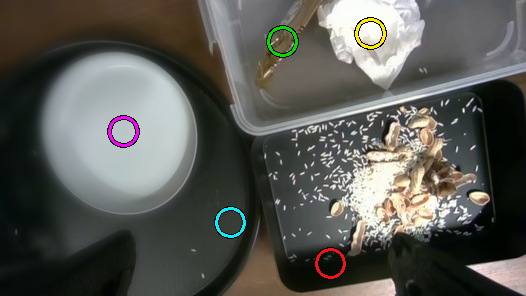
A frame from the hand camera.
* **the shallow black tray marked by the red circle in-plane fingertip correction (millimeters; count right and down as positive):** 85, 196
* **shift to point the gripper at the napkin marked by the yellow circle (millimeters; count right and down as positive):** 106, -65
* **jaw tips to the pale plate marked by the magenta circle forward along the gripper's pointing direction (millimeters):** 230
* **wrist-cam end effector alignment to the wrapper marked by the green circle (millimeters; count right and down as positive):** 22, -57
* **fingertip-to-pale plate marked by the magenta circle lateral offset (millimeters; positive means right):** -169
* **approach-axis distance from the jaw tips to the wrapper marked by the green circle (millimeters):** 221
